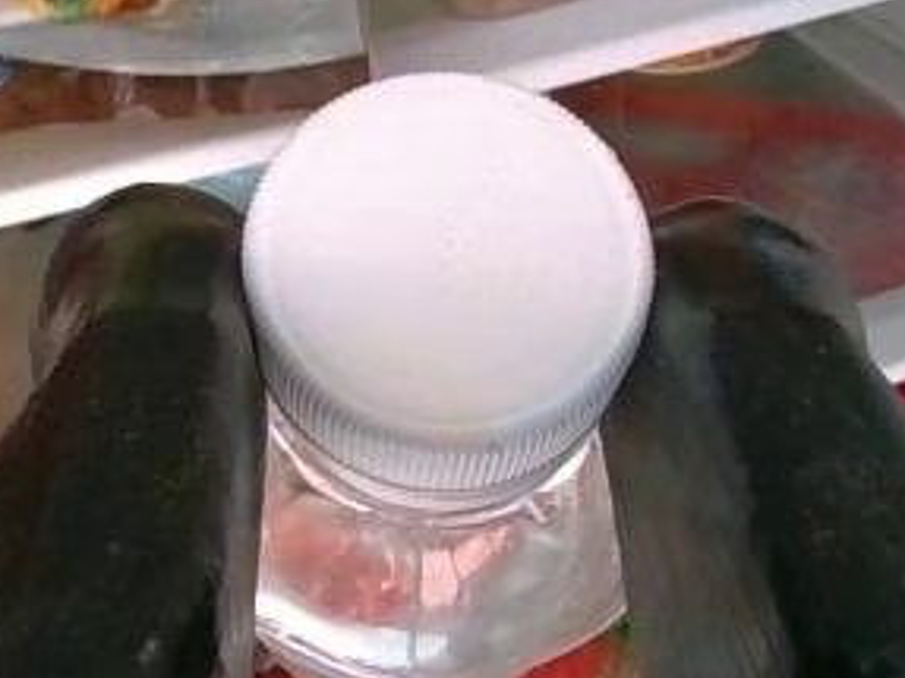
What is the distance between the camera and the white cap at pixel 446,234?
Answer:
3.5 inches
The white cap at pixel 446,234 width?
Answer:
1.1 inches
